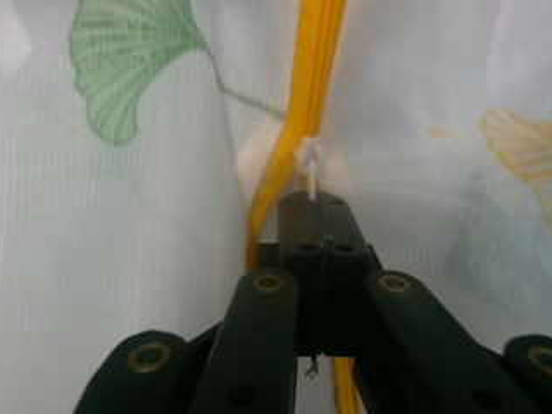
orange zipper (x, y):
<319, 52>
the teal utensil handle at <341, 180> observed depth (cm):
not visible
